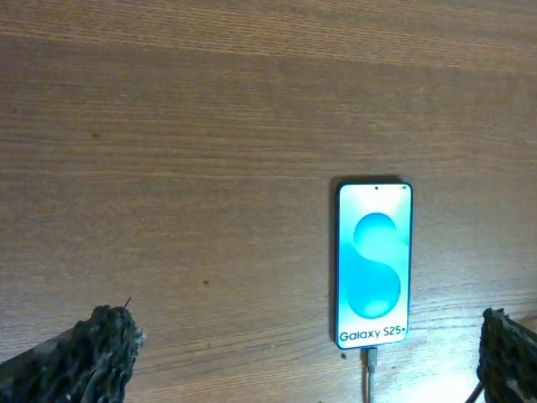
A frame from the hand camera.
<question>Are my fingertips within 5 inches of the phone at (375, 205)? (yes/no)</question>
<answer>no</answer>
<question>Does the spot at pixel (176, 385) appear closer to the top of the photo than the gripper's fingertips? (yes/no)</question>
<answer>no</answer>
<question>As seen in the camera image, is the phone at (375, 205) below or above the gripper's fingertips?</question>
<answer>above</answer>
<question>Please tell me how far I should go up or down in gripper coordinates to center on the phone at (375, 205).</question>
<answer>down 3.1 inches</answer>
